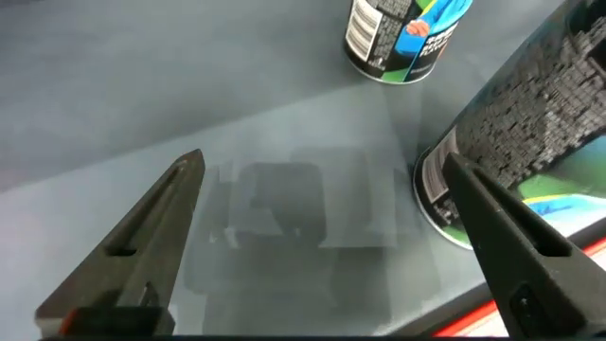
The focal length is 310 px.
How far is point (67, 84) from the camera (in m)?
0.200
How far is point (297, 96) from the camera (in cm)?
20.4
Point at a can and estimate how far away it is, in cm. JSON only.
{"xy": [401, 29], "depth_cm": 17.2}
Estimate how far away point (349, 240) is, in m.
0.161
